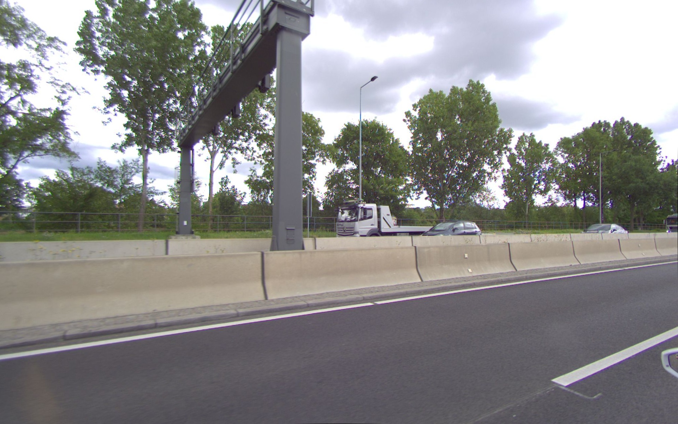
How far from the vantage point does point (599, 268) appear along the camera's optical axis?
10480 millimetres

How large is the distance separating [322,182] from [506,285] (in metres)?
33.3

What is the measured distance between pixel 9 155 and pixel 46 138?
4.00 m

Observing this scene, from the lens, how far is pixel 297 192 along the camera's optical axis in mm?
7699

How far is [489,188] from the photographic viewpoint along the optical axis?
2072 inches

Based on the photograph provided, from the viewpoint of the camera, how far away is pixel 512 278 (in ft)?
27.3

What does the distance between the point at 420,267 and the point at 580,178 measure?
6322 cm

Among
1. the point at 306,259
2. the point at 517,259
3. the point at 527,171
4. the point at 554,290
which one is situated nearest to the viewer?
the point at 306,259

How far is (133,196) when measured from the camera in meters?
27.0

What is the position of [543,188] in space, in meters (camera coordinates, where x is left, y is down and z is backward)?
(-32.11, -4.01, -55.24)

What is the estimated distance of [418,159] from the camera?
42203mm

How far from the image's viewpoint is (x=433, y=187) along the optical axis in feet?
143

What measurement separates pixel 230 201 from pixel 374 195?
48.6 feet

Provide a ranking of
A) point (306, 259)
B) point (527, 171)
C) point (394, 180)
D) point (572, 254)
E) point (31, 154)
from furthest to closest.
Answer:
point (527, 171)
point (394, 180)
point (31, 154)
point (572, 254)
point (306, 259)

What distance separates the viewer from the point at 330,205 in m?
38.0

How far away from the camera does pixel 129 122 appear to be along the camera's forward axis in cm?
2611

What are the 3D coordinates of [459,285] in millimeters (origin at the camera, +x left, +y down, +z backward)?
(-2512, 1439, -7377)

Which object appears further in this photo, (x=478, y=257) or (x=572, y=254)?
(x=572, y=254)

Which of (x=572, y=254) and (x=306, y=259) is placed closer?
(x=306, y=259)

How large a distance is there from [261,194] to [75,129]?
1539cm

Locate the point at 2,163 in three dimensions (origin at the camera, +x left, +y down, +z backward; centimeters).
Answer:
(2369, -342, -2429)

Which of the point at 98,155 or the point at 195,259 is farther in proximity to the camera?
the point at 98,155

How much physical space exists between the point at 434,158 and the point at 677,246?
90.4 feet
